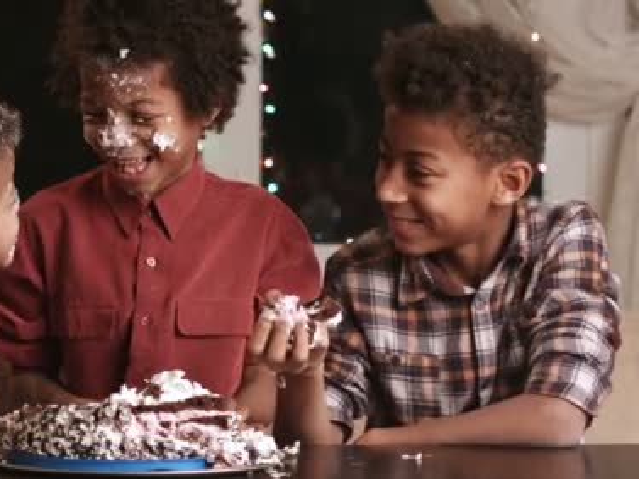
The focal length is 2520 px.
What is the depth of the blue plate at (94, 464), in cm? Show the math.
Edge pixels: (6, 459), (207, 467)
Real size ≈ 17.8 cm
Apparent size = √((207 − 6)² + (467 − 459)²) = 201 px
Depth = focal length × real size / apparent size = 2520 × 17.8 / 201 = 223.2 cm
